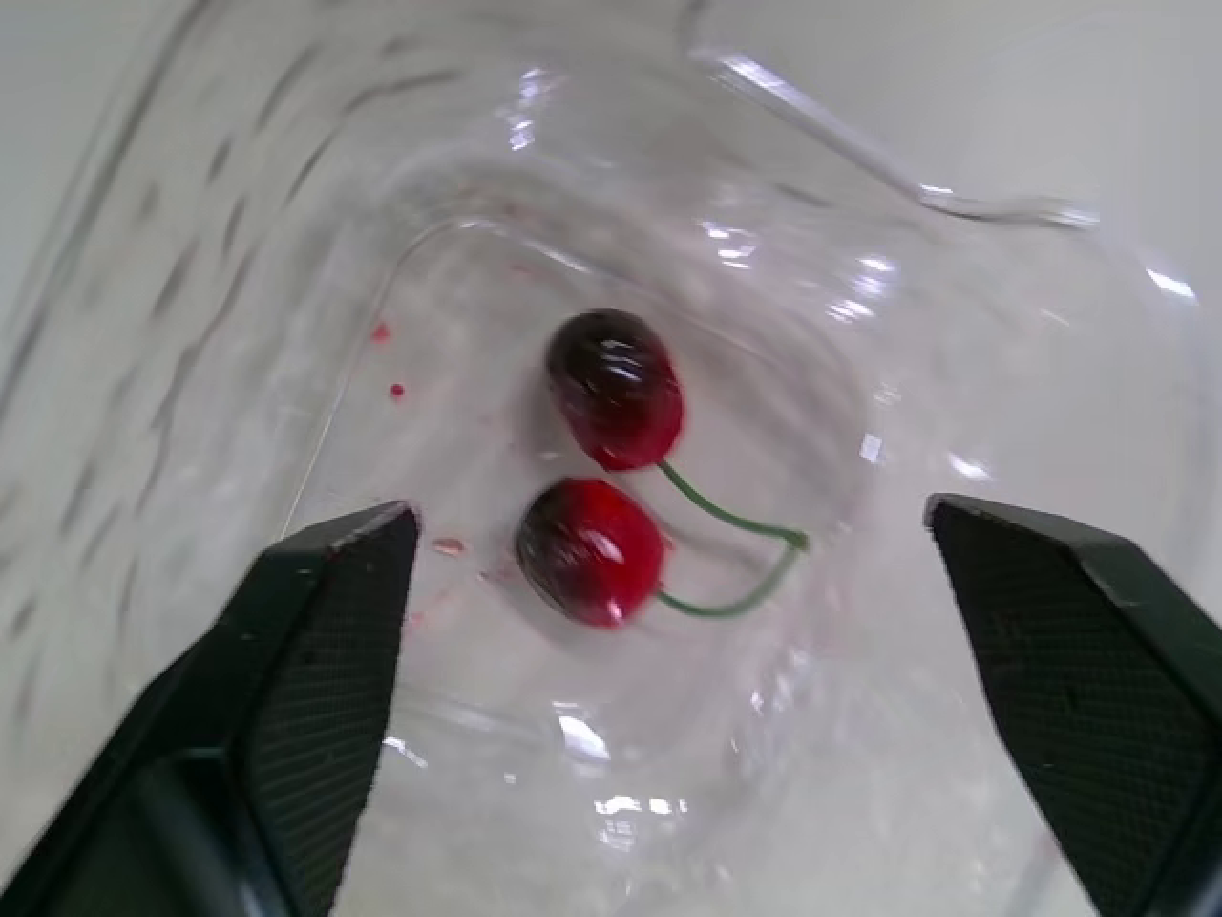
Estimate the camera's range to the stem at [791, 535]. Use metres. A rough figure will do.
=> I'd estimate 0.17 metres.
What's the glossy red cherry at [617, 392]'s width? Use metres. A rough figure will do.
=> roughly 0.02 metres
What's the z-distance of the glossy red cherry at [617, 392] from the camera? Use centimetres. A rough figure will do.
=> About 14 centimetres.
